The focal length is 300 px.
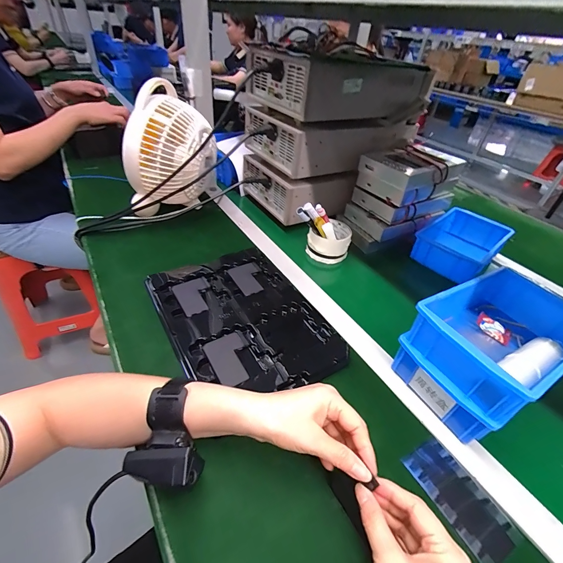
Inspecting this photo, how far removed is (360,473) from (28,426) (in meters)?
0.31

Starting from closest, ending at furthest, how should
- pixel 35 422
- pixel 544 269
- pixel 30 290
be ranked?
pixel 35 422 → pixel 544 269 → pixel 30 290

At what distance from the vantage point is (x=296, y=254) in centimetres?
67.9

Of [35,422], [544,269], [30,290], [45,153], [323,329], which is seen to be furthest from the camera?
[30,290]

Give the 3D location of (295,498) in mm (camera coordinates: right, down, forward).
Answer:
(14, 220, 305)

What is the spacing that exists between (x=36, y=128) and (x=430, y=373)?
1045mm

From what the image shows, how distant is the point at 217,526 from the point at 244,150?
73.1 cm

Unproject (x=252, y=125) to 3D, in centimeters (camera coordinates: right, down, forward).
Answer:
(-6.7, -36.4, 70.5)

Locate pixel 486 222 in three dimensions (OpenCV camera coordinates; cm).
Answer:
(47.7, -13.7, 70.0)

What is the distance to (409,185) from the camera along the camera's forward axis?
1.842 ft

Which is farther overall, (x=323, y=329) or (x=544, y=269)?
(x=544, y=269)

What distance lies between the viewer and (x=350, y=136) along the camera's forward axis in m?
0.63

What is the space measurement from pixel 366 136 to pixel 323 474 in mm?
630

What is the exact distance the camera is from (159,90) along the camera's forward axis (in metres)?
0.61

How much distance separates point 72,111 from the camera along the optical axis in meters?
0.81

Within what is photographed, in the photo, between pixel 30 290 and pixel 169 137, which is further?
pixel 30 290

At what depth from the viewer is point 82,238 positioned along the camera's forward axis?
1.956ft

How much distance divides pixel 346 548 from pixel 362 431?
10.5 cm

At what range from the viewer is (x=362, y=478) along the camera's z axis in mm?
268

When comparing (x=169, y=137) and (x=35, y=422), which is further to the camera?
(x=169, y=137)

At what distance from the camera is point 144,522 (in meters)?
0.56

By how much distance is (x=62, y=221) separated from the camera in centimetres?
92.7

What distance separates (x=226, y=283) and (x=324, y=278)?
8.91 inches
